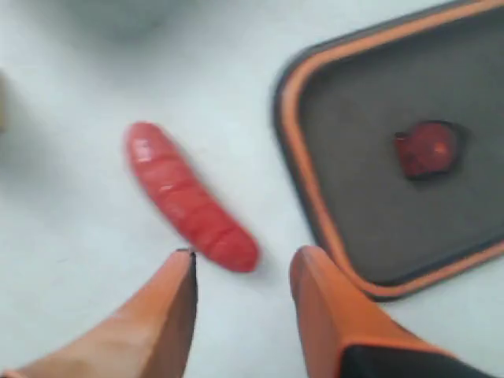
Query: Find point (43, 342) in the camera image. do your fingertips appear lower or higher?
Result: higher
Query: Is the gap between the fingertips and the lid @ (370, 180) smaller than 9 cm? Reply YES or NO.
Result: NO
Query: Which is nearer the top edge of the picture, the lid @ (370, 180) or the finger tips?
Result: the lid @ (370, 180)
